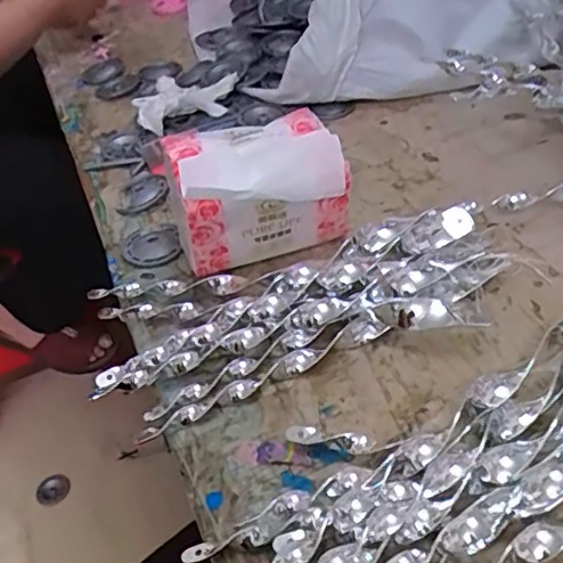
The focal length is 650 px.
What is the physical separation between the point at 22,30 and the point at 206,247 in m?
0.634

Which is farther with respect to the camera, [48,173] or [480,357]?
[48,173]

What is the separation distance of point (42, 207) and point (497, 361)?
862 millimetres

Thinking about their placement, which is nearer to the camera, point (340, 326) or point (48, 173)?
point (340, 326)

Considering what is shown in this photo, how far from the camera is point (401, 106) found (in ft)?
2.416

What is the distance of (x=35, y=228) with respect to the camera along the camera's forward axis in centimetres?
112.1

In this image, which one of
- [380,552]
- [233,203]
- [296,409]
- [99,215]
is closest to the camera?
[380,552]

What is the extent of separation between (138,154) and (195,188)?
0.283 m

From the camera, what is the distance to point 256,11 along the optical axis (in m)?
1.022

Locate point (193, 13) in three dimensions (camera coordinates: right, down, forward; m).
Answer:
(-0.149, -0.453, 1.089)

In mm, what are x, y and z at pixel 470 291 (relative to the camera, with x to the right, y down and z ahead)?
(138, 7, 474)

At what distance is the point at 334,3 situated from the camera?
701 millimetres

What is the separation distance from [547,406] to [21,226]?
0.964 metres

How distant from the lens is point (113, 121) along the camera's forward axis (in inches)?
30.92

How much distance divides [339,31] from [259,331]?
0.402 metres

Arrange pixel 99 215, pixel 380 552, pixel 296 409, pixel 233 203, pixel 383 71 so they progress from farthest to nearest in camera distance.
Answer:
pixel 383 71
pixel 99 215
pixel 233 203
pixel 296 409
pixel 380 552

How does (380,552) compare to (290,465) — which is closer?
(380,552)

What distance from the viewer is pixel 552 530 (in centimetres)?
32.5

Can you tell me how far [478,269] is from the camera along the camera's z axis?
0.487 meters

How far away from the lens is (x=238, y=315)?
0.462 metres

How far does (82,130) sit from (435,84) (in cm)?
42.4

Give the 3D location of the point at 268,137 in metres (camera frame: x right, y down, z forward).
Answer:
(-0.010, -0.115, 0.517)

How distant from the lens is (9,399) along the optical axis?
1.451 m
